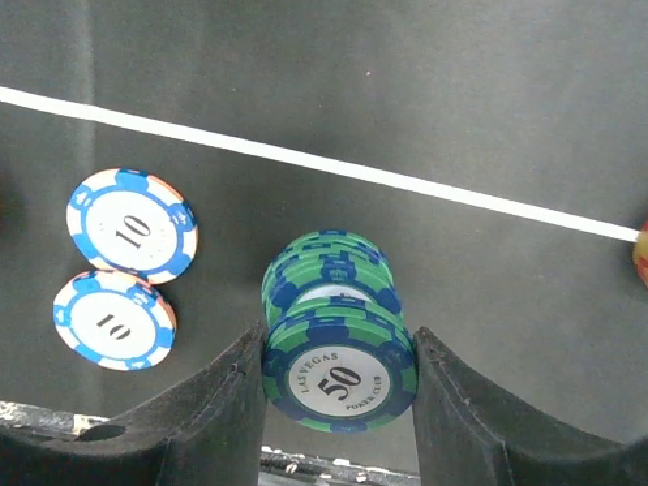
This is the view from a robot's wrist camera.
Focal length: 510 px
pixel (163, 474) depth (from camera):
6.1 cm
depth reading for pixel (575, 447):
6.4 cm
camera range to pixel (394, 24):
13.1 cm
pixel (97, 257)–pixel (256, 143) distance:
6.6 cm
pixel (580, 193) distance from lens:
15.0 cm
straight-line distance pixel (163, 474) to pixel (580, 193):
13.8 cm
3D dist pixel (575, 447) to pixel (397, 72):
10.4 cm
